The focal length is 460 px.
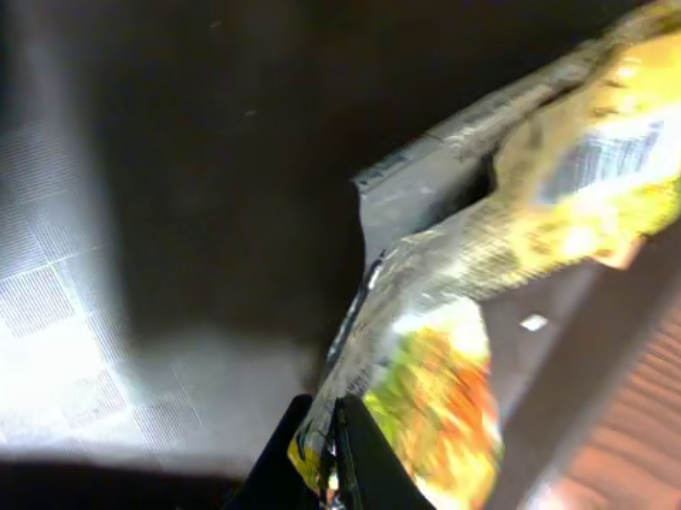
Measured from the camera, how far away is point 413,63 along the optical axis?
99 millimetres

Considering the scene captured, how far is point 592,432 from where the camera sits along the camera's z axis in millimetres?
161

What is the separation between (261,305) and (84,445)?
0.05m

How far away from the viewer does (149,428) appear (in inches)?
4.17

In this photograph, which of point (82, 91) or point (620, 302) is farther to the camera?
point (620, 302)

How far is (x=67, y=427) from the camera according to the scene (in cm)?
10.0

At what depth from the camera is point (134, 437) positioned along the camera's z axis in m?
0.10

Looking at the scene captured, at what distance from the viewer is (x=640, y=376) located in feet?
0.52

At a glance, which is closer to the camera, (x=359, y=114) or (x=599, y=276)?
(x=359, y=114)

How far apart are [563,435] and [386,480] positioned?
3.78 inches

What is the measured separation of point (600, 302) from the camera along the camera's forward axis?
134 millimetres

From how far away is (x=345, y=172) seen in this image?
0.332ft

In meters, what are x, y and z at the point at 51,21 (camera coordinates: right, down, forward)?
(-0.049, -0.040, 0.077)

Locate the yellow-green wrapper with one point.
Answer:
[551,170]

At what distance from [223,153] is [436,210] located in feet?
0.15

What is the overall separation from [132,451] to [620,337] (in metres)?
0.13

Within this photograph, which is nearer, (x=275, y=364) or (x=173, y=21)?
(x=173, y=21)

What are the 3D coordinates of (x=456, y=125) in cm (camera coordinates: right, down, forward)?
(2.5, -2.9, 10.2)
